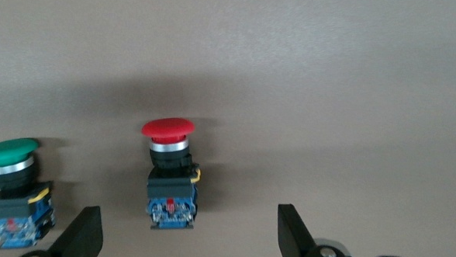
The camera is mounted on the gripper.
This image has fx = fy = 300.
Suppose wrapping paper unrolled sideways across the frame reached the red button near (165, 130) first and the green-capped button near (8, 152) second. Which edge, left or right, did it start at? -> right
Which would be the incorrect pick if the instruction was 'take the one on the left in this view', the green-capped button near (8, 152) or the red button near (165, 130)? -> the red button
